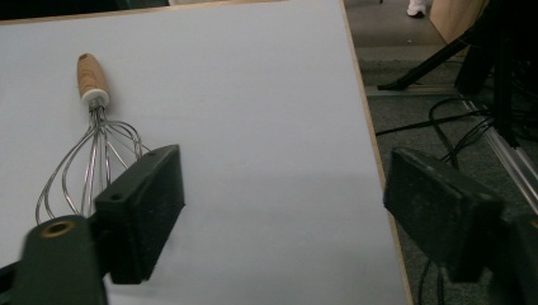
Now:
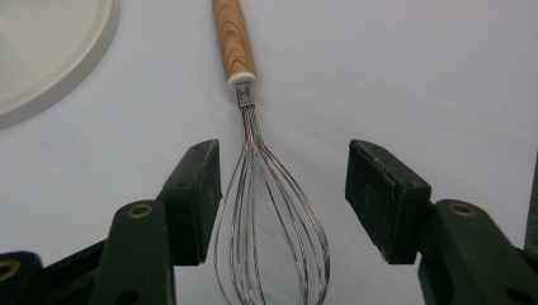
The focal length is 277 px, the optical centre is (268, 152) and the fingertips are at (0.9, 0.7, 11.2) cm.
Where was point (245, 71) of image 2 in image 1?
[94, 89]
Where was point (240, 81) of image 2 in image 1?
[92, 98]
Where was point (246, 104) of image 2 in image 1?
[95, 107]
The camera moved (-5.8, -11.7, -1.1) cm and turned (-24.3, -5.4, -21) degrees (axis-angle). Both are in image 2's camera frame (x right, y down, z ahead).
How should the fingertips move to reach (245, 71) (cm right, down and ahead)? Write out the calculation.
Match in image 1: (94, 89)
Lens distortion: small
Without the rotation = (94, 89) rotated by (24.3, 5.4, 21) degrees = (152, -120)
Shift in y = -120 − 71 = -191 px
Pixels from centre = -120 − 152 = -272 px
Depth = (focal length × move down − pixels from centre × move ahead) ÷ shift = (277 × (-11.7) − (-272) × (-1.1)) ÷ (-191) = (-3240.9 − 299.2) ÷ (-191) = -3540.1 ÷ (-191) = 18.5 cm
Right of the camera = (x − centre x) × depth ÷ focal length = (245 − 268) × 18.5 ÷ 277 = -1.5 cm
Down from the camera = (y − centre y) × depth ÷ focal length = (71 − 152) × 18.5 ÷ 277 = -5.4 cm
From the fingertips = (right, down, depth) − fingertips = (-1.5, -5.4, 18.5) − (0.9, 0.7, 11.2) = (-2.4, -6.1, 7.3) cm
Would closing now pinch that exact spot? no
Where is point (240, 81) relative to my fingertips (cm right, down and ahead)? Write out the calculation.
Match in image 1: (92, 98)
Lens distortion: small
Without the rotation = (92, 98) rotated by (24.3, 5.4, 21) degrees = (148, -108)
Shift in y = -108 − 81 = -189 px
Pixels from centre = -108 − 152 = -260 px
Depth = (focal length × move down − pixels from centre × move ahead) ÷ shift = (277 × (-11.7) − (-260) × (-1.1)) ÷ (-189) = (-3240.9 − 286) ÷ (-189) = -3526.9 ÷ (-189) = 18.7 cm
Right of the camera = (x − centre x) × depth ÷ focal length = (240 − 268) × 18.7 ÷ 277 = -1.9 cm
Down from the camera = (y − centre y) × depth ÷ focal length = (81 − 152) × 18.7 ÷ 277 = -4.8 cm
From the fingertips = (right, down, depth) − fingertips = (-1.9, -4.8, 18.7) − (0.9, 0.7, 11.2) = (-2.8, -5.5, 7.5) cm
Would closing now pinch that exact spot? no
